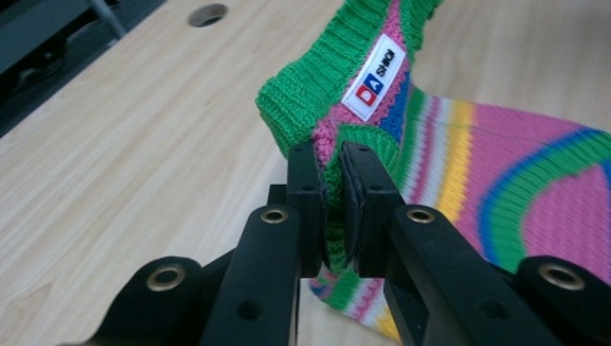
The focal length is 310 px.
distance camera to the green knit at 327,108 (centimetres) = 11.2
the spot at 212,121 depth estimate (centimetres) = 26.7
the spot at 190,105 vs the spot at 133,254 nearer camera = spot at 133,254
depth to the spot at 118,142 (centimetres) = 27.3
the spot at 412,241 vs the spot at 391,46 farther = spot at 391,46
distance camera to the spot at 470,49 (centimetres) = 26.2
